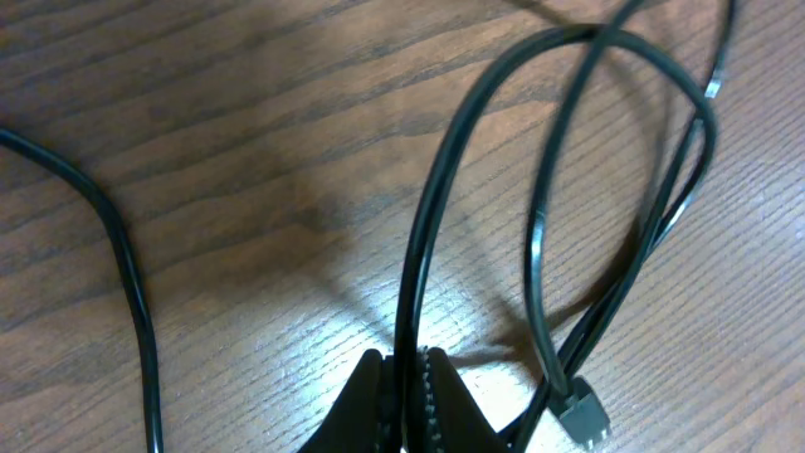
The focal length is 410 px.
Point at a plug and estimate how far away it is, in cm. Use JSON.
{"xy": [576, 409], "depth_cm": 15.1}
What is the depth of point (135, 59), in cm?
11.4
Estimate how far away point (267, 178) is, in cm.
12.5
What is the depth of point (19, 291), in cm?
11.1
